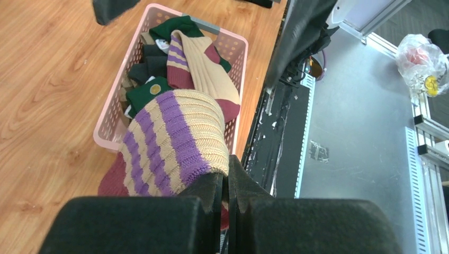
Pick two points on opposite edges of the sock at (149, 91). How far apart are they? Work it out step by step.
True size ≈ 7.1 cm
Edges: (130, 105), (166, 79)
Size in the image = √((166 − 130)² + (105 − 79)²) = 44 px
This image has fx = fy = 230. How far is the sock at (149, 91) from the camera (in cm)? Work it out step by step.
Depth = focal length × true size ÷ size in the image = 230 × 7.1 ÷ 44 = 37.1 cm
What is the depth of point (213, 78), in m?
0.401
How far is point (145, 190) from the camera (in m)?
0.125
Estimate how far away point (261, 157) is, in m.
0.486
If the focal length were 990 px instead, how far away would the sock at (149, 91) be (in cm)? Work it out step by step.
Depth = focal length × true size ÷ size in the image = 990 × 7.1 ÷ 44 = 159.8 cm
